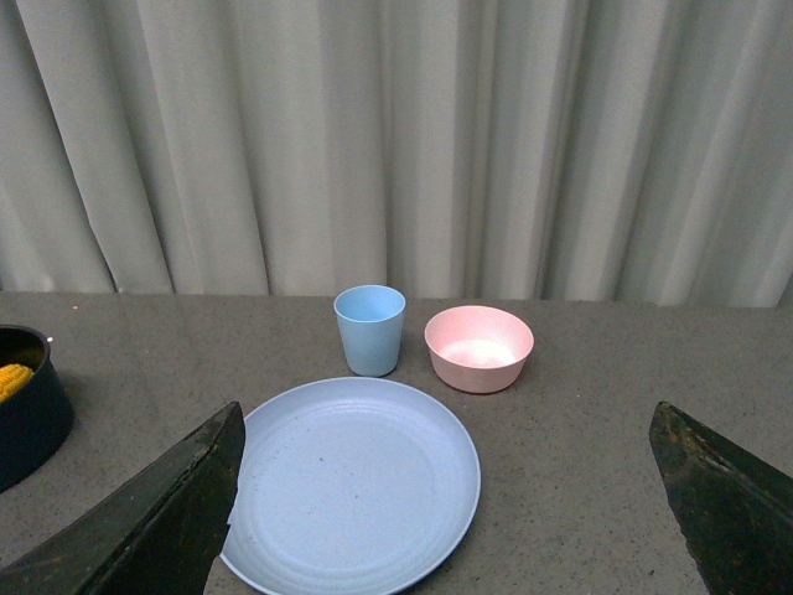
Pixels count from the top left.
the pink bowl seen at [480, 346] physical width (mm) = 112
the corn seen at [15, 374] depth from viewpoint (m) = 0.491
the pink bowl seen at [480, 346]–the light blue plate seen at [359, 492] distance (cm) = 24.8
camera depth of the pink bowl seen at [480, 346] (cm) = 59.3
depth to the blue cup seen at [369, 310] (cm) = 56.9
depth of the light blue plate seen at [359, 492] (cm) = 41.1
